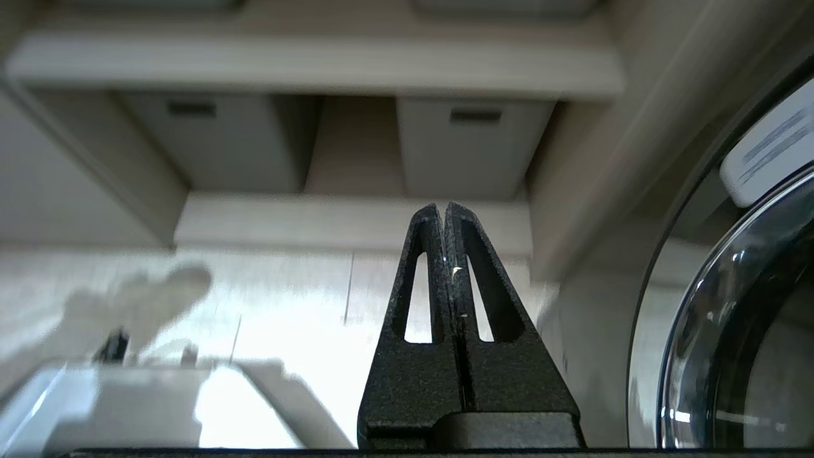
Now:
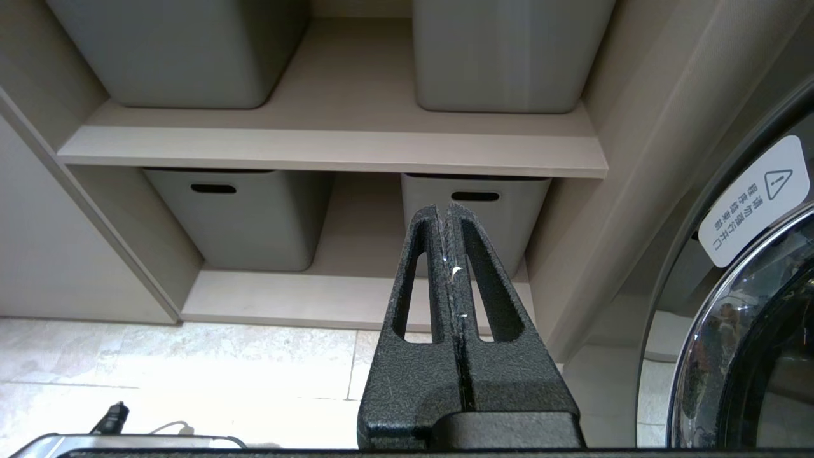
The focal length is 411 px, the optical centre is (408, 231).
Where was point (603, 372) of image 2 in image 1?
[598, 299]
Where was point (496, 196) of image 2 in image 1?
[497, 115]
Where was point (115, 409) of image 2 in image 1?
[117, 335]
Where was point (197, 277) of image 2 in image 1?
[186, 201]
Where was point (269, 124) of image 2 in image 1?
[246, 34]
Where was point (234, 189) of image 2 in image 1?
[215, 110]
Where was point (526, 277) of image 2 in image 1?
[526, 199]
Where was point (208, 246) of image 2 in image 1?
[193, 169]
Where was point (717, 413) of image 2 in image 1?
[713, 348]
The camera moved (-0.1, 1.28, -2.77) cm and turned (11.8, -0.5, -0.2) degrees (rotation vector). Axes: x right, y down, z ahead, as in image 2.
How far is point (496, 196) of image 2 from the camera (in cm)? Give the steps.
In image 1: (497, 115)
Lens distortion: small
Corrected for the turn = (497, 115) rotated by (-11.8, 0.5, 0.2) degrees = (498, 203)
Parallax in y = 203 - 196 = 7 px, too small to triangulate
Depth ≈ 69.7 cm
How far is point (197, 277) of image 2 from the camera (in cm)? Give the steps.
In image 1: (186, 201)
Lens distortion: small
Corrected for the turn = (186, 201) rotated by (-11.8, 0.5, 0.2) degrees = (189, 285)
Parallax in x = 189 - 197 = -8 px, too small to triangulate
Depth ≈ 88.1 cm
